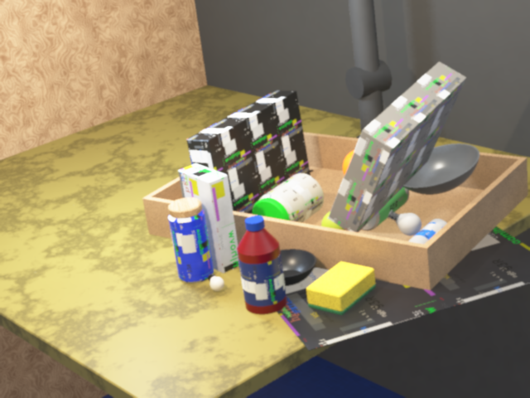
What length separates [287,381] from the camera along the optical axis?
2.868 meters

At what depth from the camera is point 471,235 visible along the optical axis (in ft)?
5.886

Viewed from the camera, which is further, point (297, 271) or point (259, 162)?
point (259, 162)

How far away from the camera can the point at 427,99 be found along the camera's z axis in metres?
1.772

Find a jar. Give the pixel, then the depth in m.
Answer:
(291, 200), 1.915 m

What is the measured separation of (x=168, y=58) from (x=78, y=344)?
1291 millimetres

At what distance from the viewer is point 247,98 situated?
2760 millimetres

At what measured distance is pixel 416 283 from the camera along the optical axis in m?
1.701

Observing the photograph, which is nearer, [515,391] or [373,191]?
[373,191]

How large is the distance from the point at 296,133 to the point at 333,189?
135 millimetres

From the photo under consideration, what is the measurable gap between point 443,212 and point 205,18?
1117mm

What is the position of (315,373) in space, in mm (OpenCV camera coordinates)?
(137, 476, 2889)

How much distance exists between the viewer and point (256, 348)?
1593 millimetres

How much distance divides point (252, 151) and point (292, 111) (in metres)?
0.148

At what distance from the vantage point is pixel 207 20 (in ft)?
9.233

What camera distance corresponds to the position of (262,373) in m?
1.537

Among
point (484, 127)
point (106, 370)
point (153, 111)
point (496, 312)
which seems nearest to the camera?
point (106, 370)

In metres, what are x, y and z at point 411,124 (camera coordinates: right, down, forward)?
(0.238, -0.120, 1.712)
